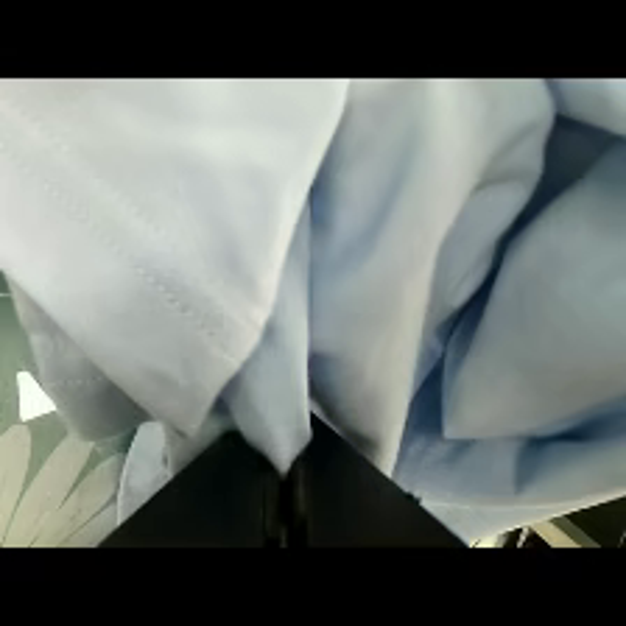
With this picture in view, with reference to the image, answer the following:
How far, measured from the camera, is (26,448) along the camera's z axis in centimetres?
18.1

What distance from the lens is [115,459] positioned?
0.682ft

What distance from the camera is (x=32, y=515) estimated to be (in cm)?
19.1

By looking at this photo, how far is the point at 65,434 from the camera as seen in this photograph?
18.9cm

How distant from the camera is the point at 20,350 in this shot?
0.168 metres

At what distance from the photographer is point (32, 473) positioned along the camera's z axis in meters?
0.186

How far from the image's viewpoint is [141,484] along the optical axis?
21.6 centimetres

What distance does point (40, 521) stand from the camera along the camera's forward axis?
0.194 m

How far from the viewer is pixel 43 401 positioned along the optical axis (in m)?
0.178
